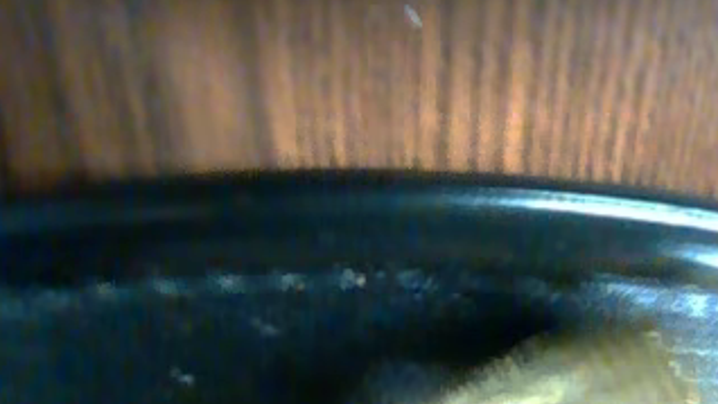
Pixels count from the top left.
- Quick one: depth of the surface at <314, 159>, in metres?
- About 0.080 m.
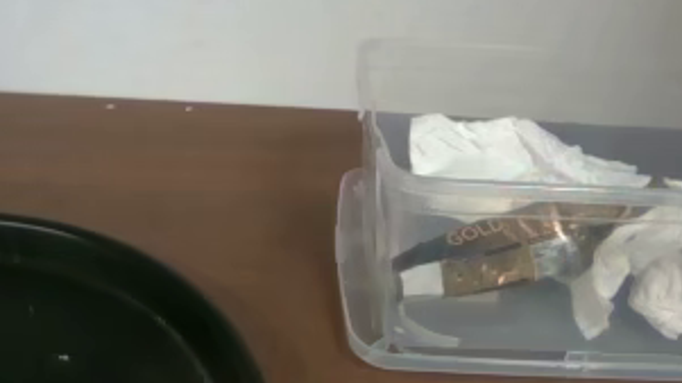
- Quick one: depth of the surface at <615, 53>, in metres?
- About 0.606 m.
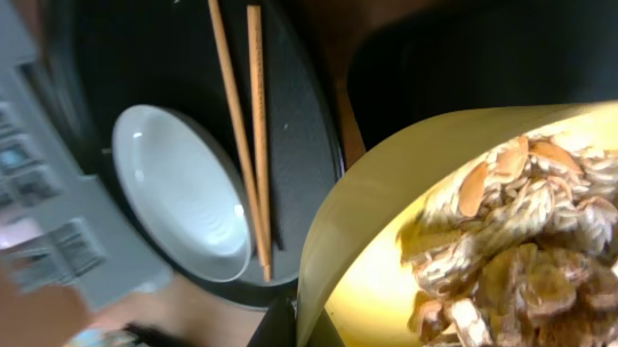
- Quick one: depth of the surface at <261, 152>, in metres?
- About 0.275 m.
